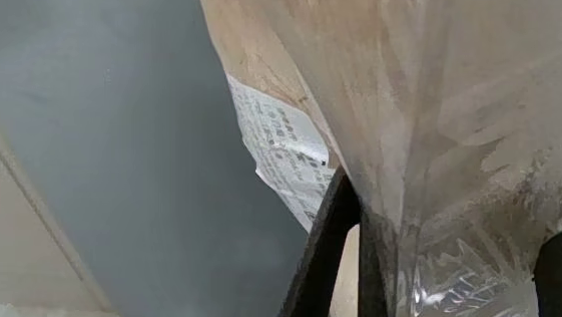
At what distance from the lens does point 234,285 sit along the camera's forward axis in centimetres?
97.9

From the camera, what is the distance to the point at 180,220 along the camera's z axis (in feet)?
2.868

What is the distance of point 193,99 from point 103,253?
0.349 m

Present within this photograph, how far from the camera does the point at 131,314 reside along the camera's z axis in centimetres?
108.2

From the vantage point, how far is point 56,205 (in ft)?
2.910

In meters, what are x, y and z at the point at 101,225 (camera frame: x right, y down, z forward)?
(-0.229, 0.089, 0.907)

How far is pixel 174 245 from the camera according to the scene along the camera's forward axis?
921 millimetres

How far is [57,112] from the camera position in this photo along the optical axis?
0.762 metres

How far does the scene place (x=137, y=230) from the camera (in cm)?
90.4

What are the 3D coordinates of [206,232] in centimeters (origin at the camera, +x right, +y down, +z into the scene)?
(-9.3, 9.8, 88.5)

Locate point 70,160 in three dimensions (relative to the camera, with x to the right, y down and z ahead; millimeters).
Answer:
(-239, 3, 817)

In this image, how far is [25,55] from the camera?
708 millimetres

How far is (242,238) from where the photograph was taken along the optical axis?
88.1cm
